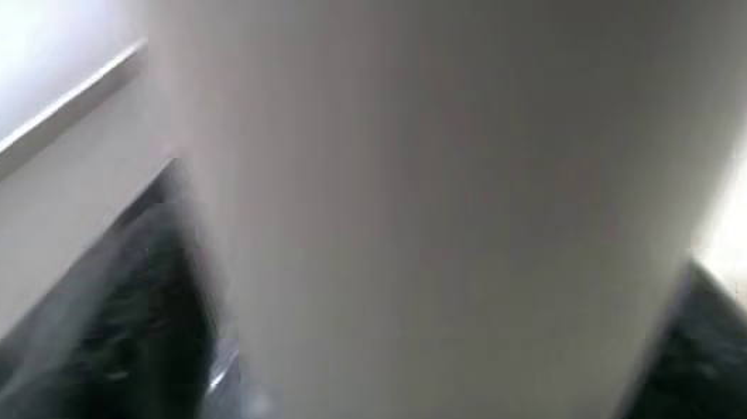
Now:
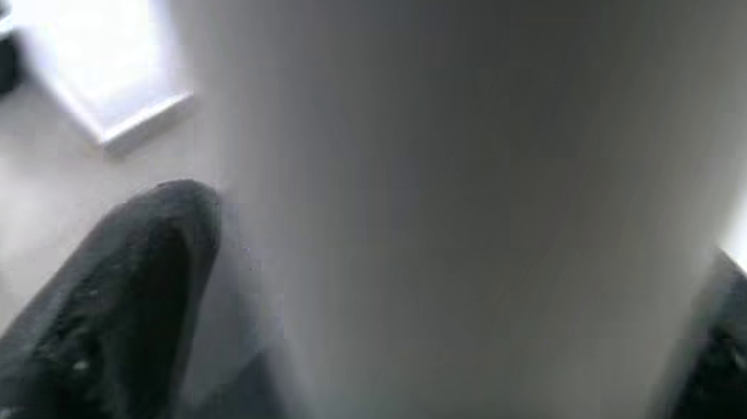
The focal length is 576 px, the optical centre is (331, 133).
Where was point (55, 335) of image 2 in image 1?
on the gripper
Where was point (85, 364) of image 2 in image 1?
on the gripper
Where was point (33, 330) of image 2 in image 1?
on the gripper
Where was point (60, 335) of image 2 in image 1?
on the gripper
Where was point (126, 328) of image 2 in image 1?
on the gripper
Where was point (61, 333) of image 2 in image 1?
on the gripper
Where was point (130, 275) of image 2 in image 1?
on the gripper
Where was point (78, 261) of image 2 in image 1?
on the gripper
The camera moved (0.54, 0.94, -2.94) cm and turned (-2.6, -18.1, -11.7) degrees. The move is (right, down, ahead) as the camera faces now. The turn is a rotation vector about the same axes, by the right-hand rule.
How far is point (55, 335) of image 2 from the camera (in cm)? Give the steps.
Match in image 1: it moves with the camera, so can't triangulate
Depth ~ 6.1 cm
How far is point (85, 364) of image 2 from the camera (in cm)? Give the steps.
Match in image 1: it moves with the camera, so can't triangulate
Depth ~ 6.2 cm
